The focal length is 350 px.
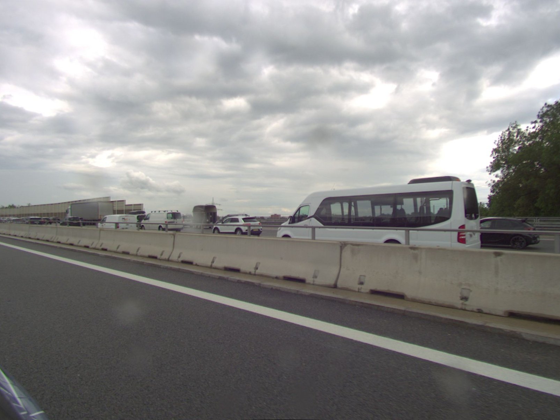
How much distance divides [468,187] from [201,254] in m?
8.18

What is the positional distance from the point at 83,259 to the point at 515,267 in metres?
12.2

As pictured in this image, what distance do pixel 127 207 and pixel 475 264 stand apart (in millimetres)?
78455

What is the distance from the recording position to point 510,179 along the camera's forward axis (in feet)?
146

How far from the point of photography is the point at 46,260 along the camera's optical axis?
469 inches

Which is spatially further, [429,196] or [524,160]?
[524,160]

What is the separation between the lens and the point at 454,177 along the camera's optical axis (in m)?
11.0

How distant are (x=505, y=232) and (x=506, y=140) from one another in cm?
5174

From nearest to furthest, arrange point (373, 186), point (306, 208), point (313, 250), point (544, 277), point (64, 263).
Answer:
1. point (544, 277)
2. point (313, 250)
3. point (64, 263)
4. point (373, 186)
5. point (306, 208)

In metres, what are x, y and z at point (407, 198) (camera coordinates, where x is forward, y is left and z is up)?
(13.56, -4.99, 0.44)

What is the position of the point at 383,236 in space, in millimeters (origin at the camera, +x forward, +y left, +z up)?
(12373, -3675, -907)

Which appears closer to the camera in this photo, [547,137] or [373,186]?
[373,186]

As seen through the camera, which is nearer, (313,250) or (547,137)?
(313,250)

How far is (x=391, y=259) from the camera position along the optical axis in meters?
5.78

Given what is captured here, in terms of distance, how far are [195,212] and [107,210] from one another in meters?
27.6

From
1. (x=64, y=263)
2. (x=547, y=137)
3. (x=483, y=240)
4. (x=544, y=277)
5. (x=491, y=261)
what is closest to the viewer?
(x=544, y=277)

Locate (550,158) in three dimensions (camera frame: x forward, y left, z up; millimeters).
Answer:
(39000, -30533, 5713)

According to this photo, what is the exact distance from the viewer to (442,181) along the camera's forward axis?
11.2 metres

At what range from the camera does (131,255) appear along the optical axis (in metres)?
12.1

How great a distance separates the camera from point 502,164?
51.9m

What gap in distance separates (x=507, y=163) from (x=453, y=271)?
5425 cm

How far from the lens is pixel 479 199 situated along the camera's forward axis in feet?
34.0

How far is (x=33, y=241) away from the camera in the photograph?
2039 cm
